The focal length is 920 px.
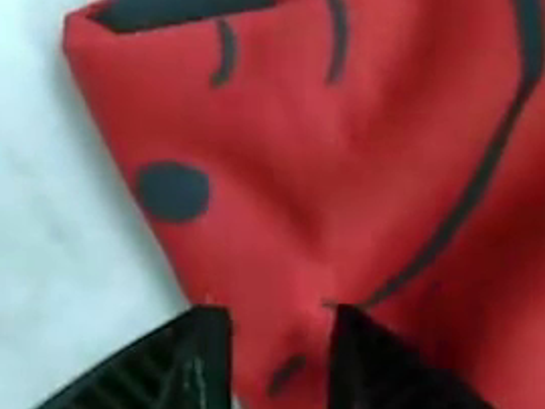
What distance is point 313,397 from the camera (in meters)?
0.136

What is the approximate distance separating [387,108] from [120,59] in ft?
0.114

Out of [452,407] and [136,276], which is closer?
[452,407]

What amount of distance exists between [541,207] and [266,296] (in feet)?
0.127

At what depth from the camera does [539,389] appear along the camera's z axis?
11.9 cm

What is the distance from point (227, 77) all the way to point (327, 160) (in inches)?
0.66

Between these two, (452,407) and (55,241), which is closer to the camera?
(452,407)

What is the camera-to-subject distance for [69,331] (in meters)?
0.145

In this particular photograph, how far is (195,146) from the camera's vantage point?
122 mm

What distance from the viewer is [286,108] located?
0.118 m

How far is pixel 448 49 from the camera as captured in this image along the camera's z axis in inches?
4.51

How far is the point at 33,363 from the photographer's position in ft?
0.484

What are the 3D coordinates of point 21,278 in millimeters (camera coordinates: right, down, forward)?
(-39, 11, 142)

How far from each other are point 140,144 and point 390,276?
38mm

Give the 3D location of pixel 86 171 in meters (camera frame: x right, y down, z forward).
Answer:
(-0.028, -0.005, 0.137)

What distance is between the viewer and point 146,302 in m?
0.144
